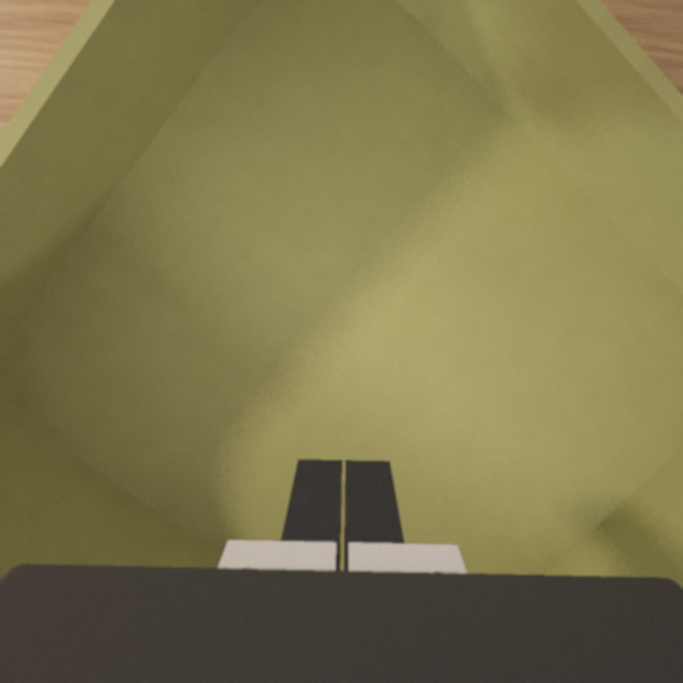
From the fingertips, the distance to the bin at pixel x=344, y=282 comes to 4 inches.
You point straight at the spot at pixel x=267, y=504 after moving 2 inches to the left and 3 inches down.
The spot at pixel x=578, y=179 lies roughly 7 inches from the fingertips.
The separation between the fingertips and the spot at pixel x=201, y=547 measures 6 inches.
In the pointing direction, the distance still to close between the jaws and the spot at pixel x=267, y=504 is 4 inches.
